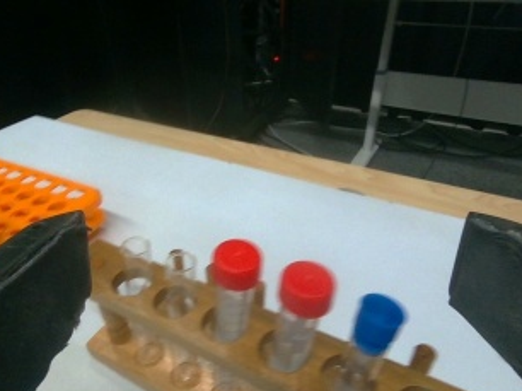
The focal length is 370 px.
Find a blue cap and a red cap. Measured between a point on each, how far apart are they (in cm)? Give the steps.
Blue cap: at (381, 315), depth ≈ 13.1 cm
Red cap: at (307, 282), depth ≈ 13.7 cm
Offset across the image ≈ 2.7 cm
Depth offset = 13.7 - 13.1 = 0.6 cm
Distance = √(offset across the image² + depth offset²) = √(2.7² + 0.6²) = 2.8 cm
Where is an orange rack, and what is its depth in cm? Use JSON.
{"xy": [19, 195], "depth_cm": 35.6}
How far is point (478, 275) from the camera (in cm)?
7.7
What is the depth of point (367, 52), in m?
1.97
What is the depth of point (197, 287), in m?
0.20
